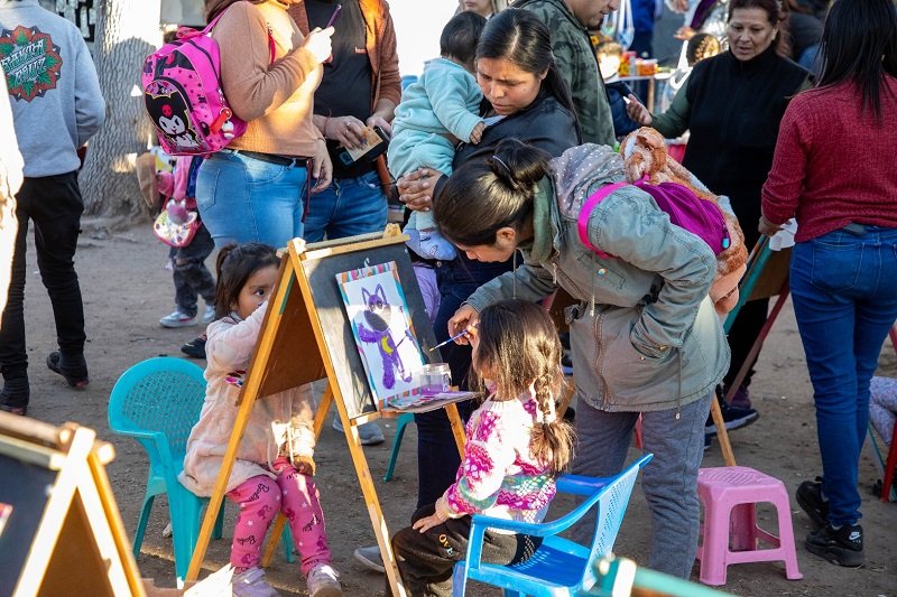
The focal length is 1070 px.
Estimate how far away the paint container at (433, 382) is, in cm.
359.2
